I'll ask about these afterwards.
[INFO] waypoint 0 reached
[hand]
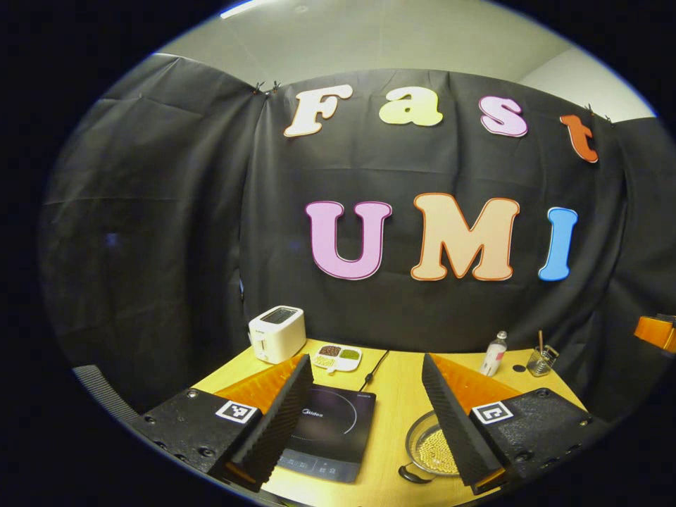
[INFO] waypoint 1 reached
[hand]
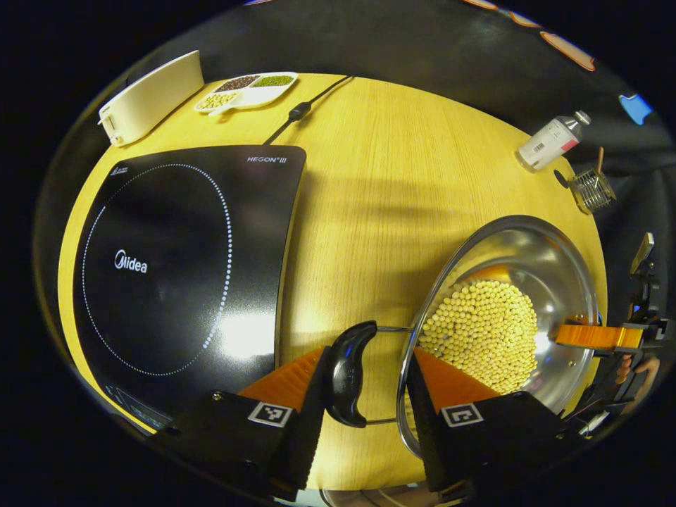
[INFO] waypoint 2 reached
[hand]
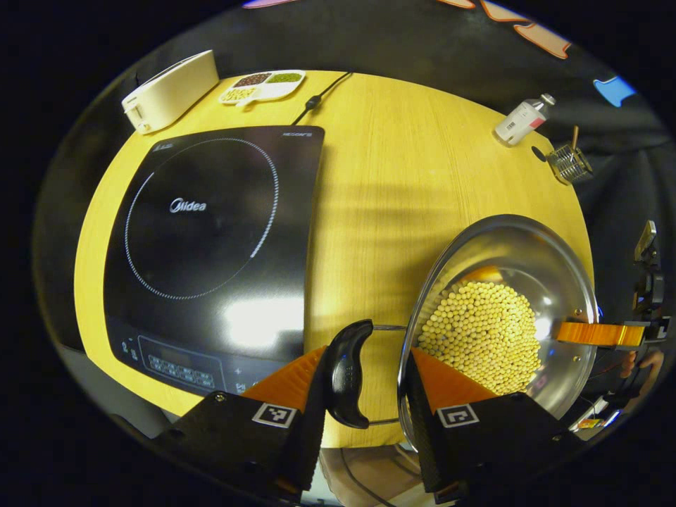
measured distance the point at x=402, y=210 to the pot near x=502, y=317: 18.4 cm
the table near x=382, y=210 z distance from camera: 26.5 cm
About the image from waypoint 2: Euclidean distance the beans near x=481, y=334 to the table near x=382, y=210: 19.3 cm
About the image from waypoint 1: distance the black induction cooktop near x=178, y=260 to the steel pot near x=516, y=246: 28.1 cm
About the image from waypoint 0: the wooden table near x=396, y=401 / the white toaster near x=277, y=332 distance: 41.2 cm
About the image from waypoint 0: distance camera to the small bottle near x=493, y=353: 47.2 cm
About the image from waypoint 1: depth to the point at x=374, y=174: 22.7 cm
